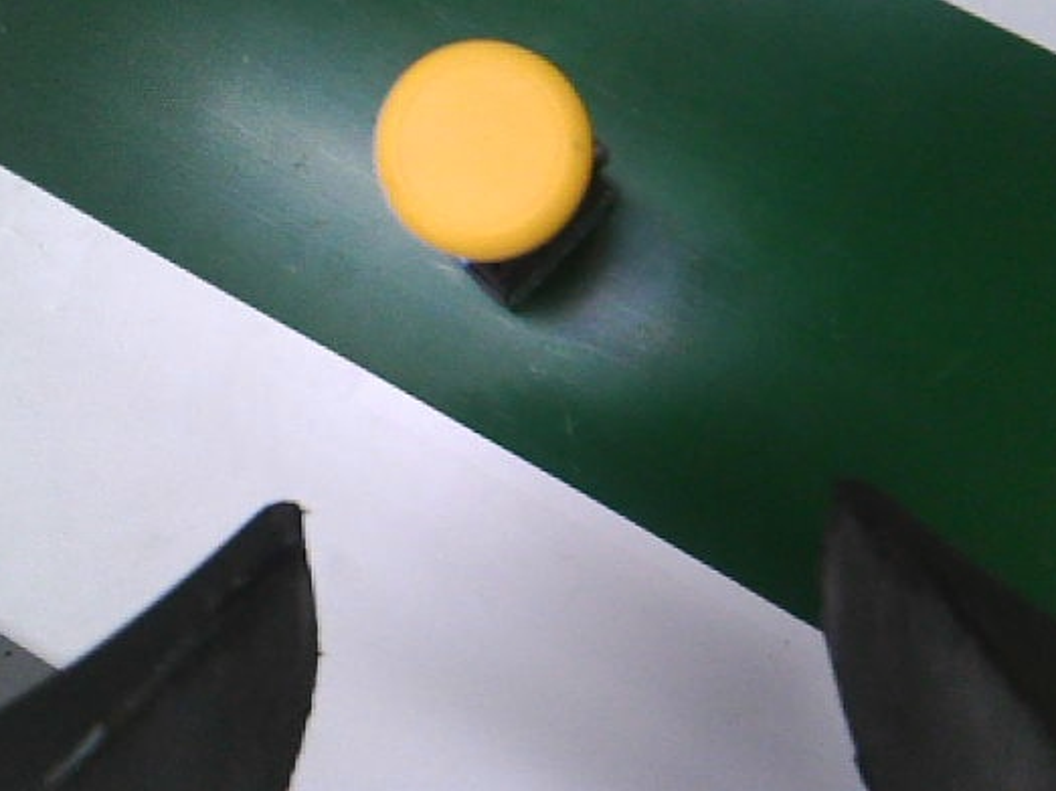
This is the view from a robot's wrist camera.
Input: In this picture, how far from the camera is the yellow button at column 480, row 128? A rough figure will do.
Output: approx. 16 centimeters
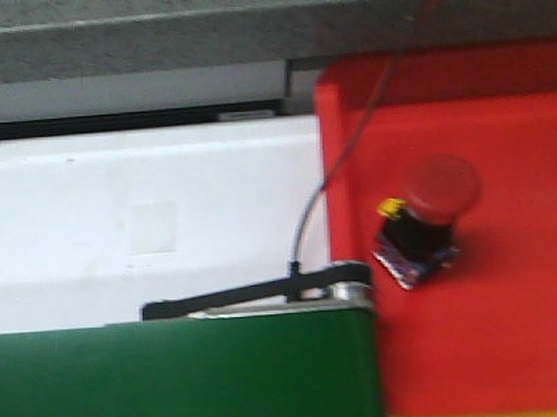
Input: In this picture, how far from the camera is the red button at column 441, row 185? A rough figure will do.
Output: approx. 31 centimeters
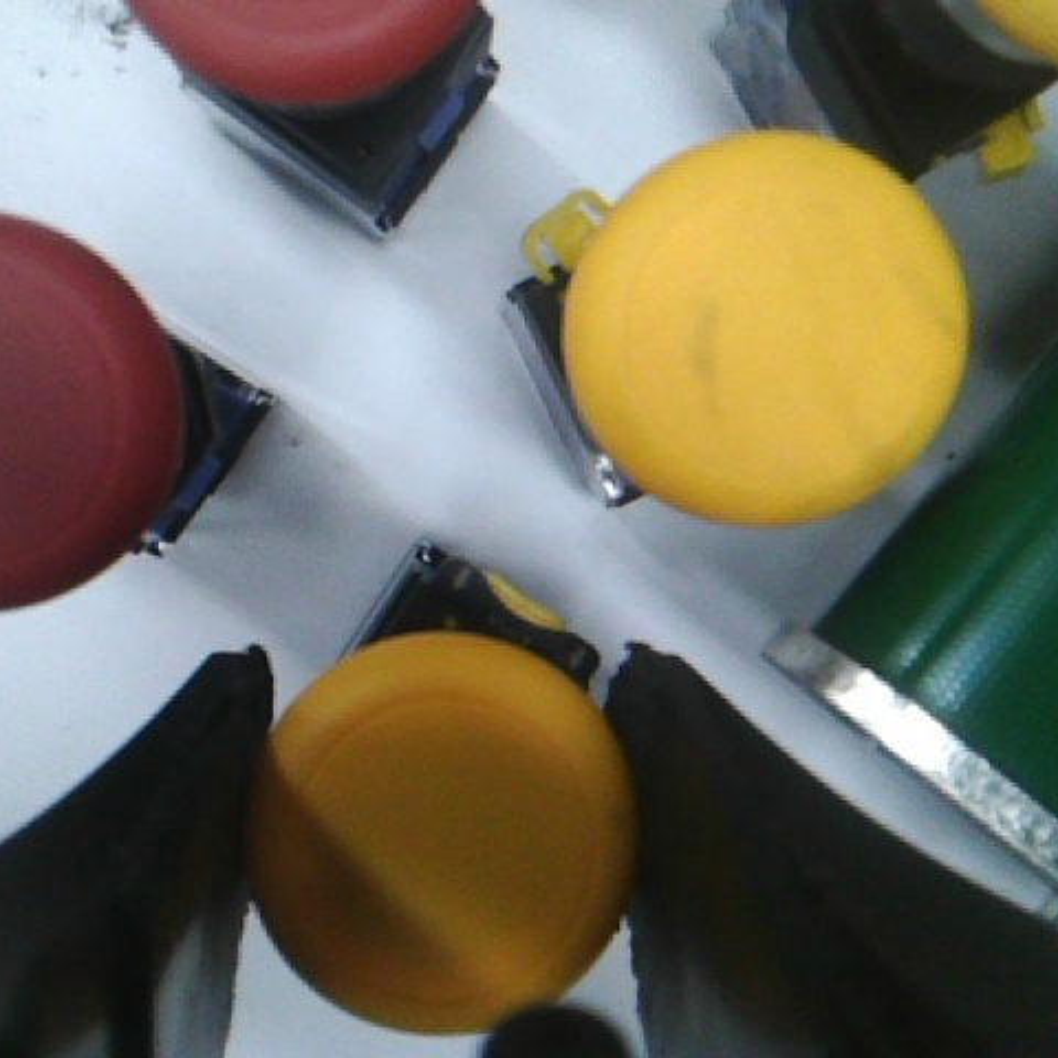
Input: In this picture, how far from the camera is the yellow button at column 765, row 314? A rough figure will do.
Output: approx. 10 centimeters
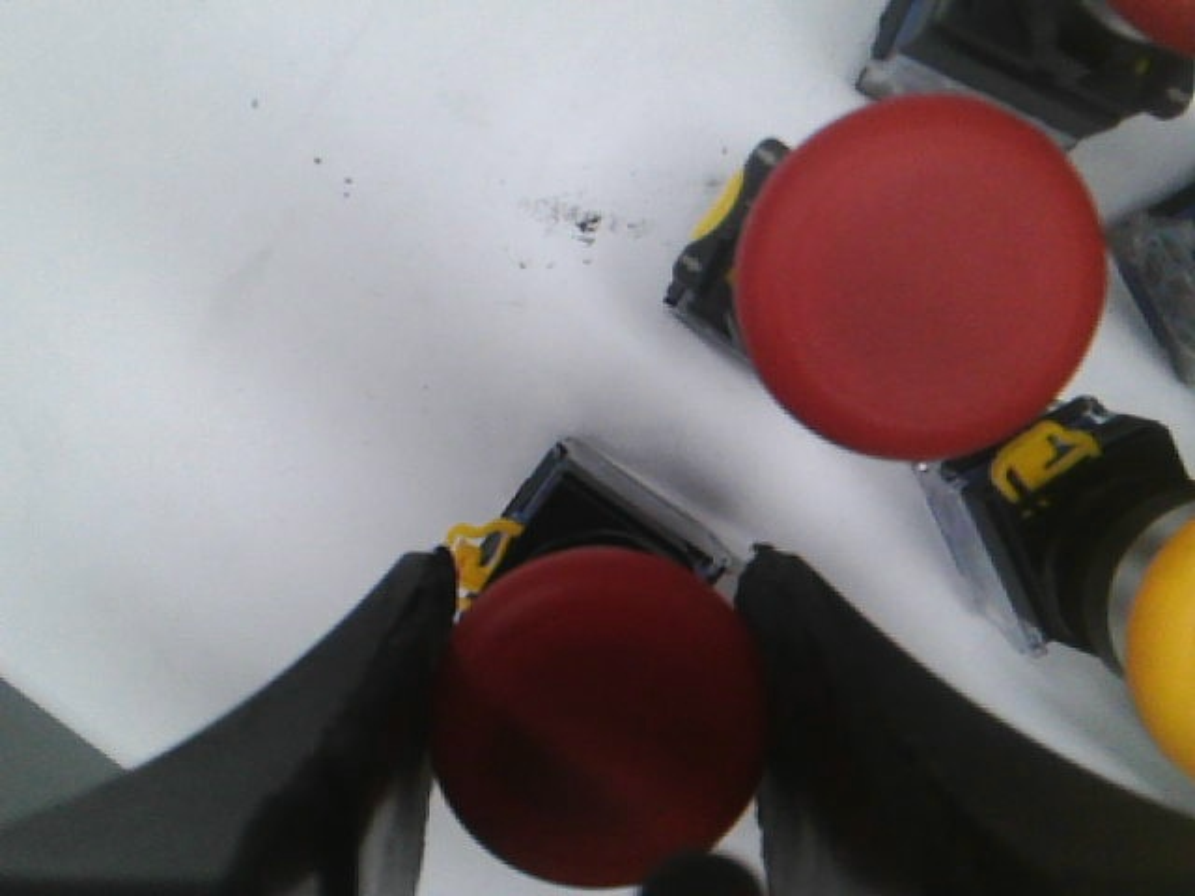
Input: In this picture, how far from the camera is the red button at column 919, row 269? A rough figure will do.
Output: approx. 10 centimeters
